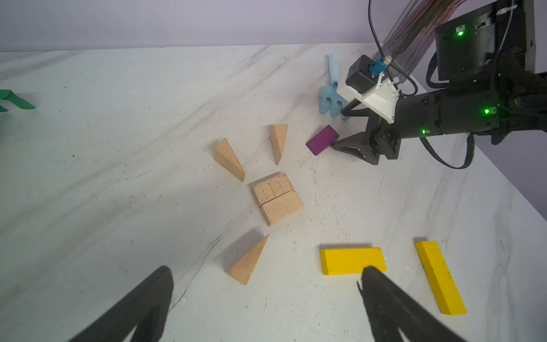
Let me check the distance from the point at <352, 287> to the point at <125, 71>. (Unit: cm) 50.0
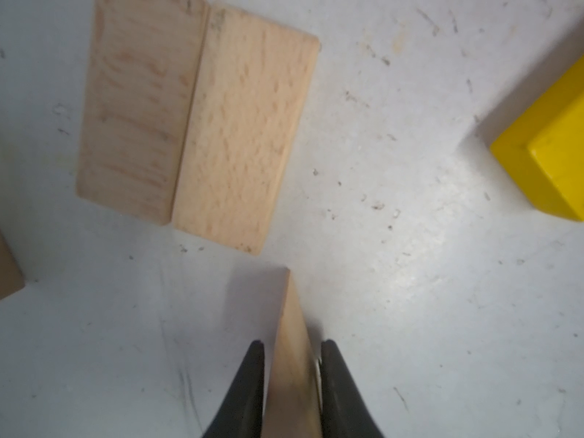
Let me check the distance from the point at <299, 397> to the point at <357, 245>. (Unit: cm) 4.9
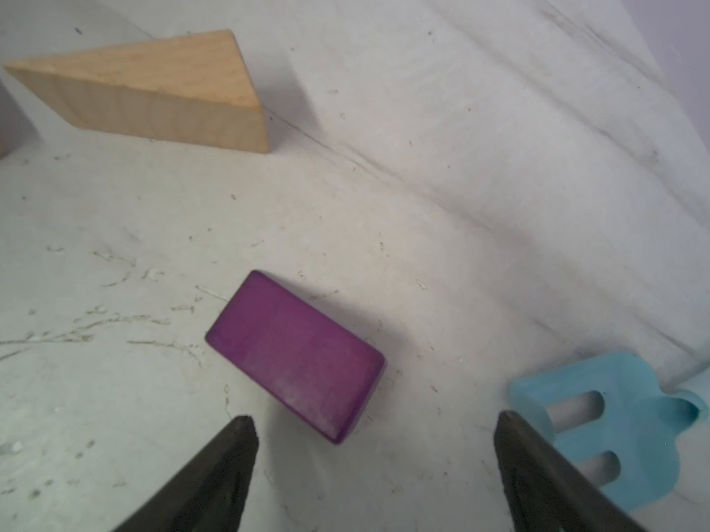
Let me check the distance from the point at <672, 455> to the point at <124, 284>. (Unit: cm) 24.5
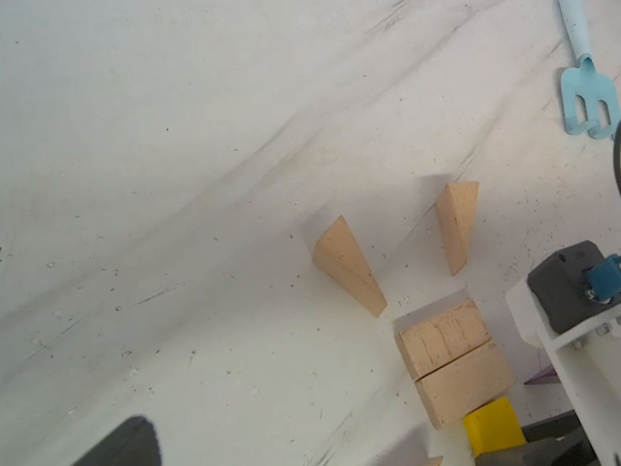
Let me check the distance from the point at <27, 266> to the point at <500, 82>. (Unit: cm) 39.6
